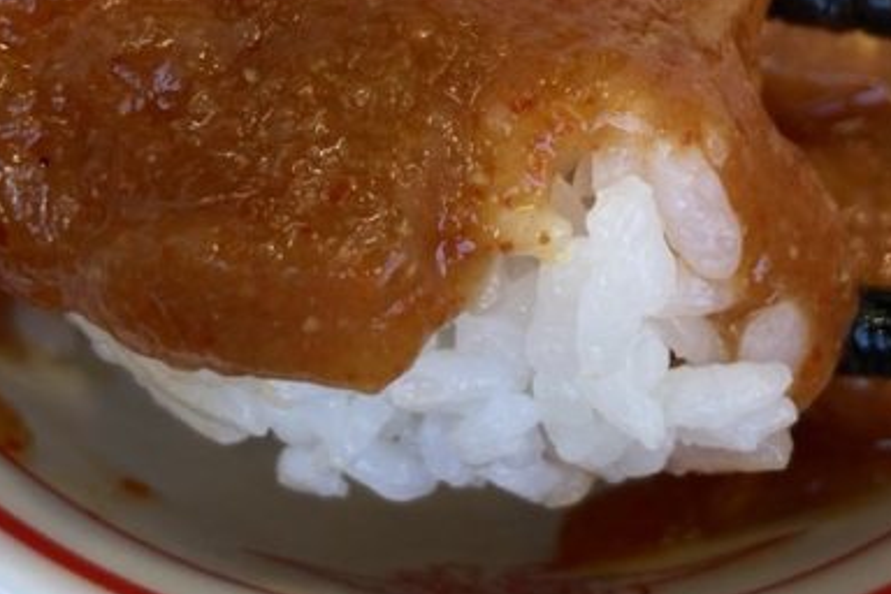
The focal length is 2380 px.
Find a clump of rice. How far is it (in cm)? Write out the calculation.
Position in the image: (548, 360)
Edges: (186, 423), (792, 305)
Apparent size = sqrt((792 - 186)**2 + (423 - 305)**2) = 617 px
Physical size ~ 3.8 cm
Depth = focal length * physical size / apparent size = 2380 * 3.8 / 617 = 14.7 cm
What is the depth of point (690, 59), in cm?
14.3
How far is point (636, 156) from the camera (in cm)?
14.0
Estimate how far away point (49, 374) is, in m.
0.16
